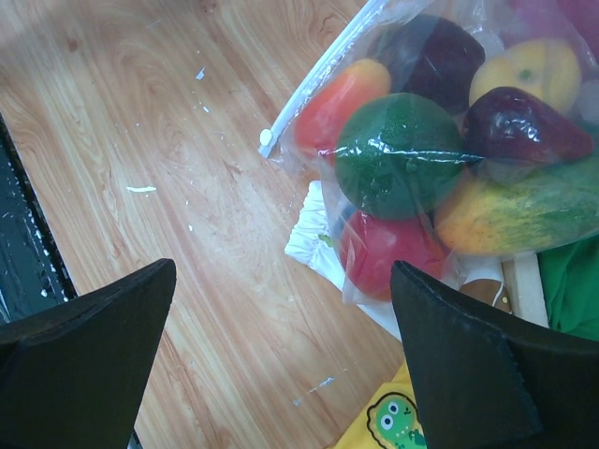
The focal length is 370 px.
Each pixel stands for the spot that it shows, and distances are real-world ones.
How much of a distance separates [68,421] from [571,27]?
32.1 centimetres

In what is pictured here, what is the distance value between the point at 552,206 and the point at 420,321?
0.133 m

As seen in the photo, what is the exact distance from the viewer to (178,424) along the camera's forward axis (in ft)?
1.079

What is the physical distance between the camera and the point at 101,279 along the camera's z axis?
0.368 metres

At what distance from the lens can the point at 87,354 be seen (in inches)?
3.48

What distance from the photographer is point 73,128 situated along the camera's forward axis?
0.406m

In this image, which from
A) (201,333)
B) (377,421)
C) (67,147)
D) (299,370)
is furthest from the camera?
(67,147)

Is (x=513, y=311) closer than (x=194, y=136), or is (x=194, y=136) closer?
(x=513, y=311)

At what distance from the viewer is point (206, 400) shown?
1.076 ft

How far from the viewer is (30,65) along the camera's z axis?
0.433 meters

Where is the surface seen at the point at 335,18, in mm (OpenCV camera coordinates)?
(40, -211, 375)

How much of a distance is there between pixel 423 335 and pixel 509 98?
150 mm

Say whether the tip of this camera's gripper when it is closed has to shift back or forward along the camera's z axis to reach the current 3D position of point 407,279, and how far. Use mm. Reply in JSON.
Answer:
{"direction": "back", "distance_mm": 20}

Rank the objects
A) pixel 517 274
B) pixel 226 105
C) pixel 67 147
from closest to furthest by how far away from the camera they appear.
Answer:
pixel 517 274
pixel 226 105
pixel 67 147

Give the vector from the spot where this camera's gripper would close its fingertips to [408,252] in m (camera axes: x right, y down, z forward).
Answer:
(0.077, -0.001, 0.080)

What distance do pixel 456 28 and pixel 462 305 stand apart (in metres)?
0.250

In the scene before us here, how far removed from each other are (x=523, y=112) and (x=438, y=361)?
0.152m

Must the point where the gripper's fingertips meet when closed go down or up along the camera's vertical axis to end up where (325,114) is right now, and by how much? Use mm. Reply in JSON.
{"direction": "up", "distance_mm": 94}

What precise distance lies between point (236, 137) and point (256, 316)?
17.8 centimetres

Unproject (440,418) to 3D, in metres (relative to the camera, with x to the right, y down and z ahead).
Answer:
(0.040, 0.054, 0.100)

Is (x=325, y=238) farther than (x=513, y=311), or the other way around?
(x=325, y=238)

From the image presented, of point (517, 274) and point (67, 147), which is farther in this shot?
point (67, 147)

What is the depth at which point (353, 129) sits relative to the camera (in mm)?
221

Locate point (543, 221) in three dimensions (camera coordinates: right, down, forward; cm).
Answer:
(13.7, 0.0, 20.1)

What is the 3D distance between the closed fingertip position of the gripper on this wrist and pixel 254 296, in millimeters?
198

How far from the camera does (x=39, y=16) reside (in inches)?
17.50

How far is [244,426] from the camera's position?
319 mm
